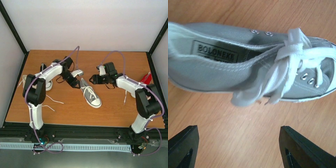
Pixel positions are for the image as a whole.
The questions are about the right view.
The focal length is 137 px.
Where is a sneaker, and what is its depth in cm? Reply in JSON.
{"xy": [229, 66], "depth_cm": 10.0}
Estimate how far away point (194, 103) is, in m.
0.152
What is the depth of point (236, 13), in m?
0.165
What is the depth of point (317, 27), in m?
0.223
